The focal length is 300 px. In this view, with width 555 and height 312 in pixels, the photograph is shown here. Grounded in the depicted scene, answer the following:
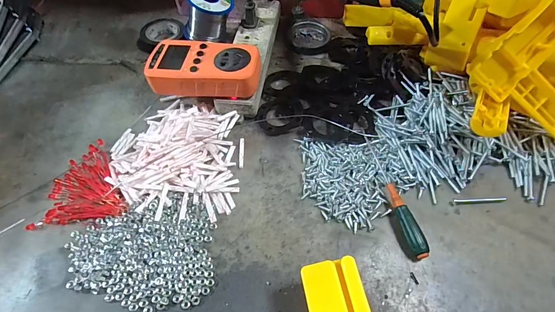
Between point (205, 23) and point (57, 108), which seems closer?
point (57, 108)

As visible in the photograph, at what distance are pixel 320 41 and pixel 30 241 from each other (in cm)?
43.5

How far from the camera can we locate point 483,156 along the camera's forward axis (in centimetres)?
33.6

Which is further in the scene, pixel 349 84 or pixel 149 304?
pixel 349 84

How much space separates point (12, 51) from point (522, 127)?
66.7 cm

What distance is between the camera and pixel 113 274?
0.899 ft

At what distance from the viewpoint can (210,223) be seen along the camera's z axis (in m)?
0.30

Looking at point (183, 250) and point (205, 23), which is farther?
point (205, 23)

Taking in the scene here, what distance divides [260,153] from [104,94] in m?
0.23

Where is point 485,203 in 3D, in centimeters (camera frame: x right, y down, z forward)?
(21.9, 5.0, 31.7)

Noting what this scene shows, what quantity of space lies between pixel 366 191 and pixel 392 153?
5.7 cm

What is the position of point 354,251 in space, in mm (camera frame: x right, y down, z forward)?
(74, 91, 289)

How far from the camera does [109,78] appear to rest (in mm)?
416

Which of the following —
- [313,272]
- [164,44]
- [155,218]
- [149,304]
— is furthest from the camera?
[164,44]

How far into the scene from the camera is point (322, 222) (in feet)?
1.00

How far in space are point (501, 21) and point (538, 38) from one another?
0.06 m

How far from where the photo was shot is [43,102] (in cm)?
39.0

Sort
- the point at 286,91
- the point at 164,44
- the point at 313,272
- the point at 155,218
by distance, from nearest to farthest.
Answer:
the point at 313,272
the point at 155,218
the point at 164,44
the point at 286,91

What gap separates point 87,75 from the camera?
41.6 centimetres

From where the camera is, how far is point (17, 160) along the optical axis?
1.125ft

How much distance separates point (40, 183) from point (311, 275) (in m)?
0.31

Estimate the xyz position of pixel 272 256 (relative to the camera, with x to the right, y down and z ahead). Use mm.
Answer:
(-5, 96, 287)

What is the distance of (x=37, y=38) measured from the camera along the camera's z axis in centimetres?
44.2
